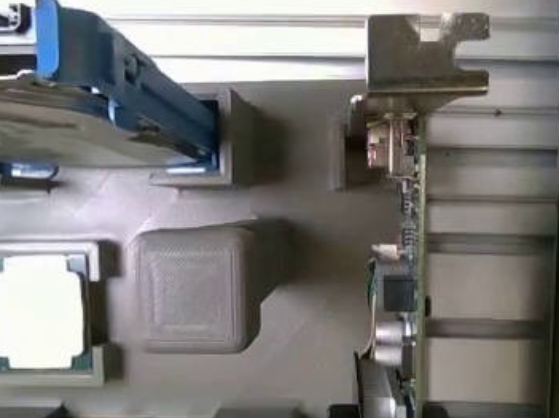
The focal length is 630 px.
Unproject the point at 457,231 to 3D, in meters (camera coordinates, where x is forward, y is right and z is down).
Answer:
(0.282, 0.082, 0.010)

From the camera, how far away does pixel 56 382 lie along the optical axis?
287 millimetres

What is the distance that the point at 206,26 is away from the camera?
11.75 inches

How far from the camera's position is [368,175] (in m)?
0.275

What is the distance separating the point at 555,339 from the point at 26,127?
221 millimetres

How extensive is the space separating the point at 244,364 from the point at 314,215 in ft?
0.250

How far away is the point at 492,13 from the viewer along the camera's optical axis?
11.04 inches

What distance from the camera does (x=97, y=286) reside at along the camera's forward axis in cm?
29.7

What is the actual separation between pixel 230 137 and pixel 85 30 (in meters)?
0.115

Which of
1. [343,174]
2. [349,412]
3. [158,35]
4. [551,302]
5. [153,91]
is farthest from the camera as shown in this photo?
[158,35]

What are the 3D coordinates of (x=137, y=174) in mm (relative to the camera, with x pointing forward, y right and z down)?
(295, -64, -15)

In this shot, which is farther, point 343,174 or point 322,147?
point 322,147

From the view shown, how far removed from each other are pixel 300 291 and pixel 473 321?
0.268ft

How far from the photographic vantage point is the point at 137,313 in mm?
150

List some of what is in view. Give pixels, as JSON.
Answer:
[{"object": "gpu", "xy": [398, 263]}]

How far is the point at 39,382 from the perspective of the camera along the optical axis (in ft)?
0.942

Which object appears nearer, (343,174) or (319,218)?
(343,174)

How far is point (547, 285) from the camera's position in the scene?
27.7 centimetres
